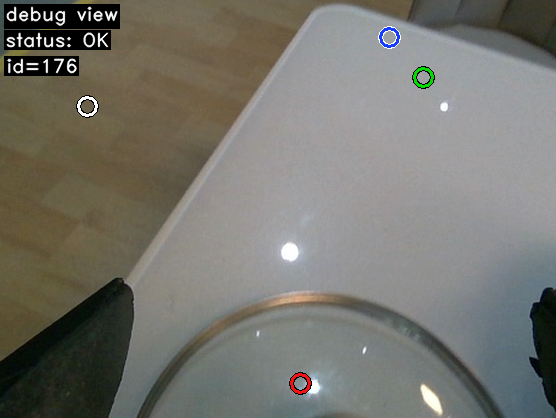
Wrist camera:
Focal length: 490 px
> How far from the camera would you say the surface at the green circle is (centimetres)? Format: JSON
{"answer_cm": 55.4}
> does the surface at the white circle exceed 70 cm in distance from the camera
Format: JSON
{"answer": true}
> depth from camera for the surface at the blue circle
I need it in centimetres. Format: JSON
{"answer_cm": 59.5}
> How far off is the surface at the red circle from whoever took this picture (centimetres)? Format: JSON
{"answer_cm": 32.1}
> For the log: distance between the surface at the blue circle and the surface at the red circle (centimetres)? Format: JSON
{"answer_cm": 44.5}
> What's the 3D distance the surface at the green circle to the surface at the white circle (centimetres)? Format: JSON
{"answer_cm": 130.6}
